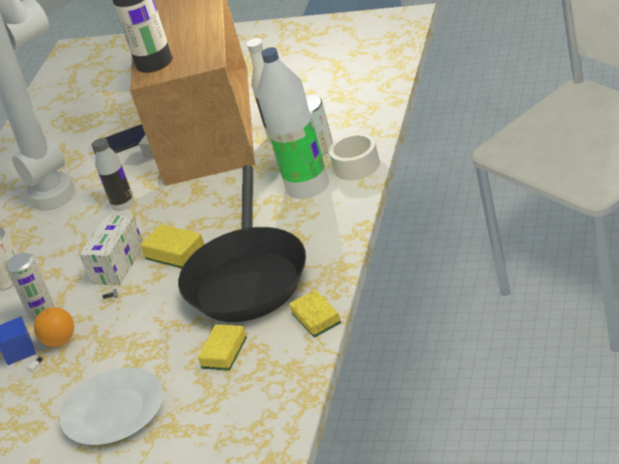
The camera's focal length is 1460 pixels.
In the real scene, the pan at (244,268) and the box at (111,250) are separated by 0.25 meters, point to point.
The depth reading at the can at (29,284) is 2.66 meters.
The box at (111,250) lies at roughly 2.72 meters from the camera.
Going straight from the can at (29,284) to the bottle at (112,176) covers 0.34 meters.
